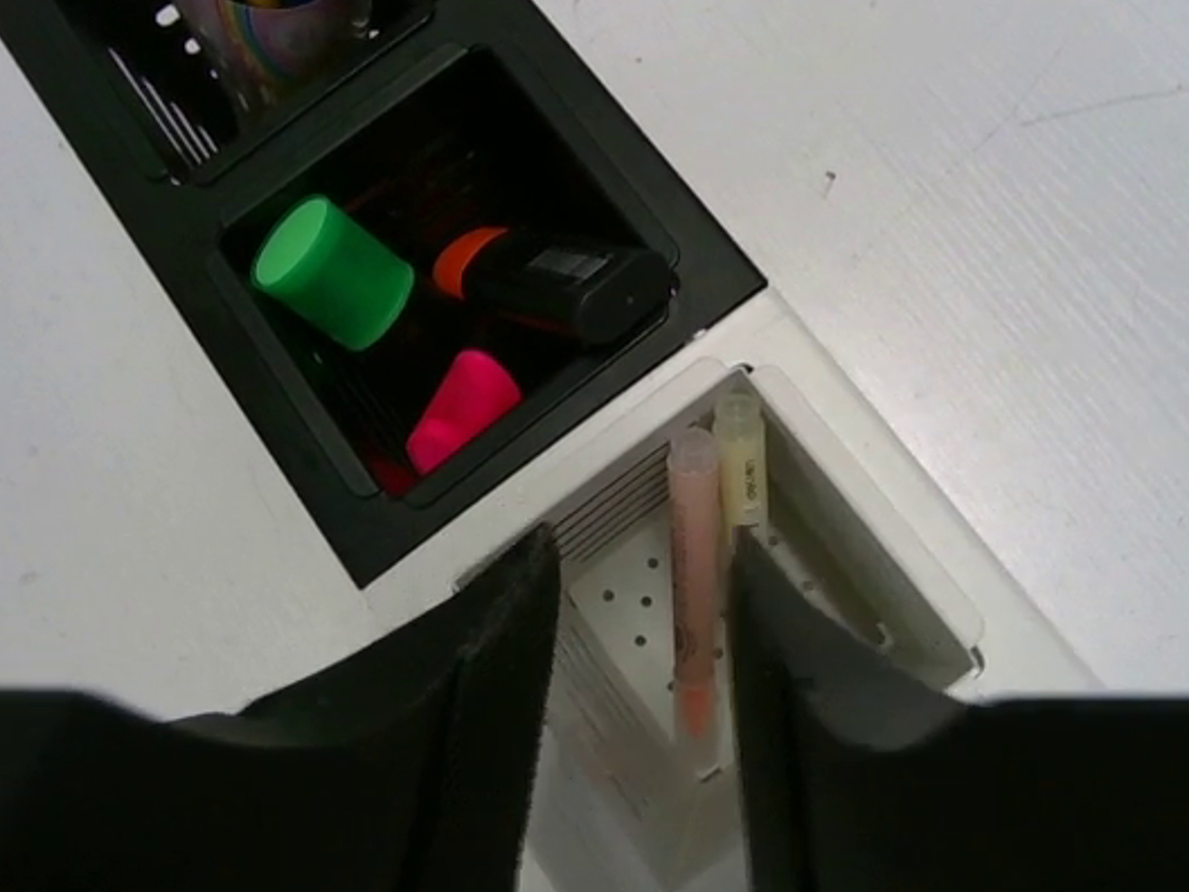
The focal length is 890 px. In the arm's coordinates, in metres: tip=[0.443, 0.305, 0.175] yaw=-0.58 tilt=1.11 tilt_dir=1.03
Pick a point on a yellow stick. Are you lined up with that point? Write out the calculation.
Yellow stick: pixel (739, 460)
Spot straight below the gripper: (691, 601)
Error right in the picture ≈ 0.017 m
Error up in the picture ≈ 0.023 m
Picture right, in the arm's axes = (cos(yaw), sin(yaw)) = (cos(-0.58), sin(-0.58)) = (0.836, -0.548)
Picture up, in the arm's axes = (-sin(yaw), cos(yaw)) = (0.548, 0.836)
Move = error right × picture right + error up × picture up = 0.017 × (0.836, -0.548) + 0.023 × (0.548, 0.836) = (0.027, 0.010) m
Goal = tip + move = (0.443, 0.305) + (0.027, 0.010) = (0.470, 0.315) m
Distance to move = √(0.027² + 0.010²) = 0.029 m
Lined up (within 0.02 m)? 0.029 ≥ 0.02, so no
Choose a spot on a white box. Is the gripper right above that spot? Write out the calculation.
White box: pixel (904, 550)
Spot straight below the gripper: (691, 601)
Error right in the picture ≈ 0.049 m
Error up in the picture ≈ 0.002 m
Picture right, in the arm's axes = (cos(yaw), sin(yaw)) = (cos(-0.58), sin(-0.58)) = (0.836, -0.548)
Picture up, in the arm's axes = (-sin(yaw), cos(yaw)) = (0.548, 0.836)
Move = error right × picture right + error up × picture up = 0.049 × (0.836, -0.548) + 0.002 × (0.548, 0.836) = (0.042, -0.025) m
Goal = tip + move = (0.443, 0.305) + (0.042, -0.025) = (0.485, 0.280) m
Distance to move = √(0.042² + (-0.025)²) = 0.049 m
Lined up (within 0.02 m)? 0.049 ≥ 0.02, so no
